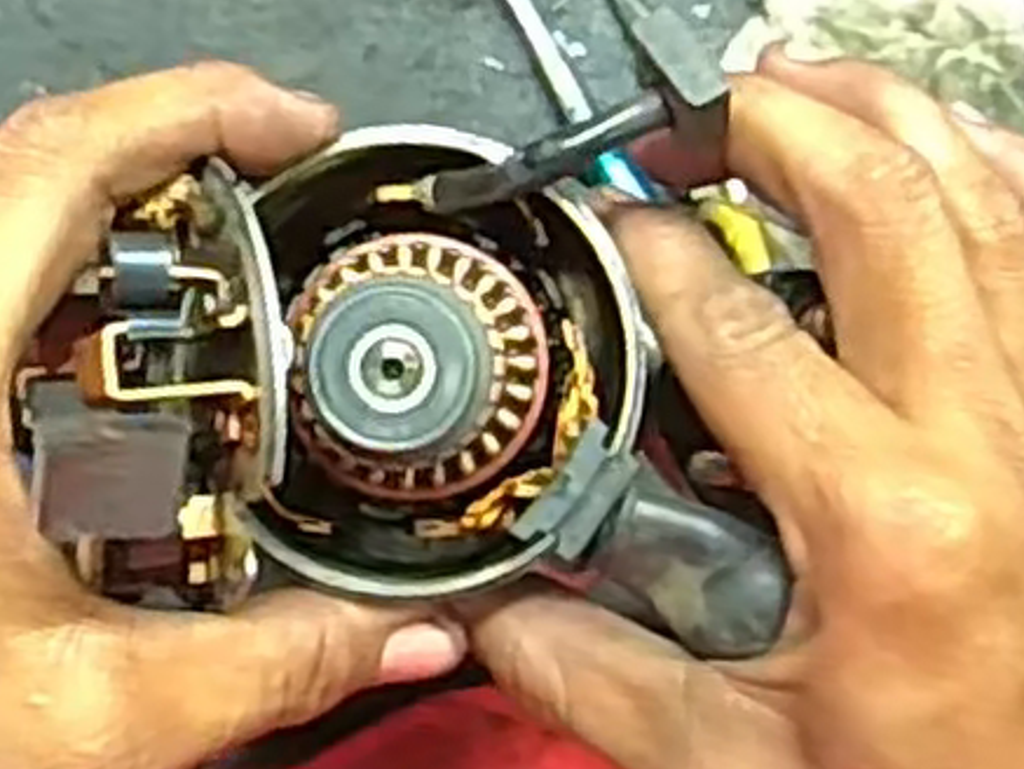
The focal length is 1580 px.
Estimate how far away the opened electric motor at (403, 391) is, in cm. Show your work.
Opposite edges: (30, 492), (784, 560)
True span ≈ 12.4 cm
Span in pixels = √((784 - 30)² + (560 - 492)²) = 757 px
Depth = focal length · true span / span in pixels = 1580 · 12.4 / 757 = 25.9 cm
